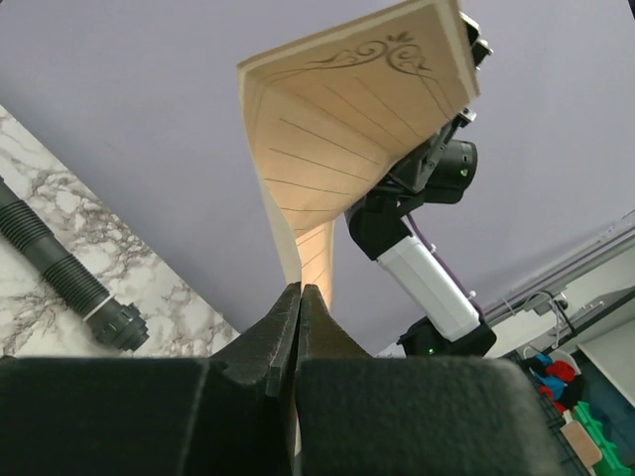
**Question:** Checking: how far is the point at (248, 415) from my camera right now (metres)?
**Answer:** It's about 0.051 m away.

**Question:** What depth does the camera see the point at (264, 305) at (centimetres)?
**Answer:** Its depth is about 88.9 cm.

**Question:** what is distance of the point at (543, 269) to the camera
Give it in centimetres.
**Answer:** The camera is 84.4 cm from the point at (543, 269).

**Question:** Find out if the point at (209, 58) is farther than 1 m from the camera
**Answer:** No.

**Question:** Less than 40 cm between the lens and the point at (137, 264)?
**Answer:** No.

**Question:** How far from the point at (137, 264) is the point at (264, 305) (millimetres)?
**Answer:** About 288 mm apart.

